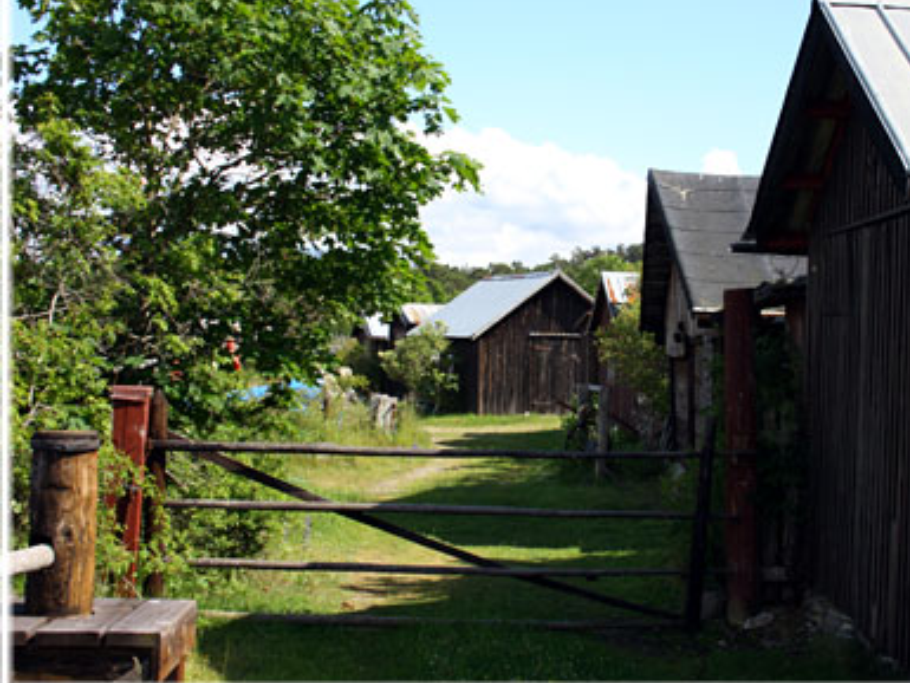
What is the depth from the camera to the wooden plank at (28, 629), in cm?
385.5
